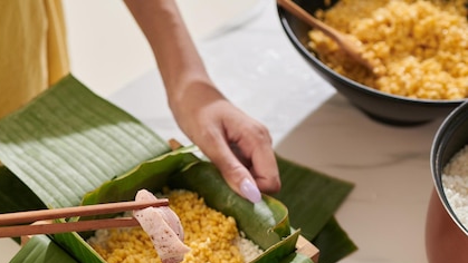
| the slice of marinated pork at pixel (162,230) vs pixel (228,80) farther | pixel (228,80) |
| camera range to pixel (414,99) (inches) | 37 |
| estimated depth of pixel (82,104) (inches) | 37 |
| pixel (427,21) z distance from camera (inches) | 39 |
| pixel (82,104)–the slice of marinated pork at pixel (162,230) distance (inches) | 8 |
